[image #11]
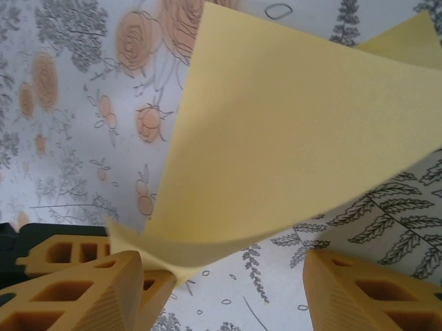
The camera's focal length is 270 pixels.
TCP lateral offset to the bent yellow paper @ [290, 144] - right: 2.2 centimeters
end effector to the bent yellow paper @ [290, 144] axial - 1.5 centimeters
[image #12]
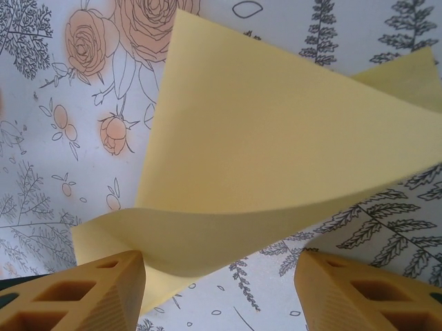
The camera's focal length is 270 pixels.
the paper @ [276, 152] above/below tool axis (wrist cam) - up: 3.9 centimeters
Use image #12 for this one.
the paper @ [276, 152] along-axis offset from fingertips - 0.7 centimeters
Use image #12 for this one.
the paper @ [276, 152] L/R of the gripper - right
